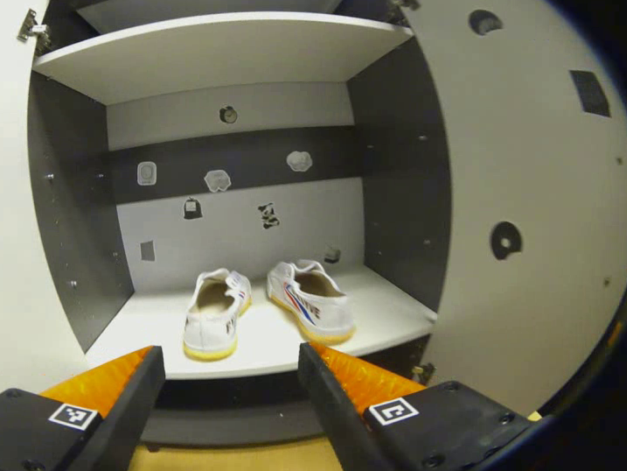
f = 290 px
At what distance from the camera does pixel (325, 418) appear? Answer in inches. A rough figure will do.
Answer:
4 inches, roughly.
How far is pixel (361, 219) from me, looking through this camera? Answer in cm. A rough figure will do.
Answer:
About 59 centimetres.
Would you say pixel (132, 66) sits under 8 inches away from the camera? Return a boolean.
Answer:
false
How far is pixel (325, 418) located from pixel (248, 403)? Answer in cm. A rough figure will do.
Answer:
It's about 42 centimetres.
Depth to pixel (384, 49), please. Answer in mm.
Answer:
332 millimetres or so.
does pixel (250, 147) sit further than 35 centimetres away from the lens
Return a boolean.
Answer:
true
